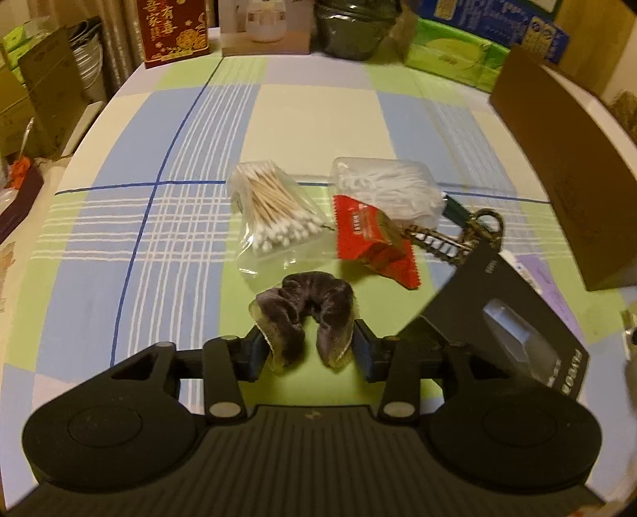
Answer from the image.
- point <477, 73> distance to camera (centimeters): 37
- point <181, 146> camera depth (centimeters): 25
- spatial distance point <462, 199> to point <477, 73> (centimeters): 31
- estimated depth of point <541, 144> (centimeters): 27
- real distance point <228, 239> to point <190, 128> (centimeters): 15
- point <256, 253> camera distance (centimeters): 18
